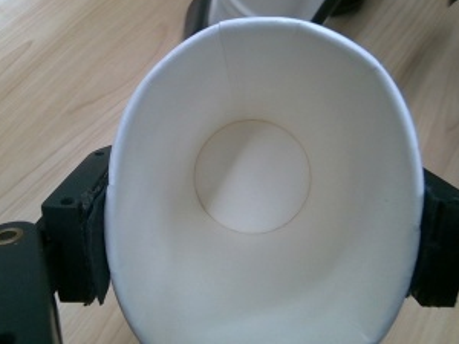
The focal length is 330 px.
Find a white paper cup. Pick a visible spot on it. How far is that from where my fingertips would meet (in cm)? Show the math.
Where the fingertips would meet: at (237, 166), depth ≈ 11.2 cm
White paper cup: at (265, 191), depth ≈ 12.4 cm
Ahead = object depth − fingertip depth = 12.4 − 11.2 = 1.2 cm
Right of the fingertips ≈ 1.2 cm
Down from the fingertips ≈ 1.0 cm
Distance = √(ahead² + right² + down²) = √(1.2² + 1.2² + 1.0²) = 2.0 cm
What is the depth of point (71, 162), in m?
0.206
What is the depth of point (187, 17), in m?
0.245
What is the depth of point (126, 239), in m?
0.077
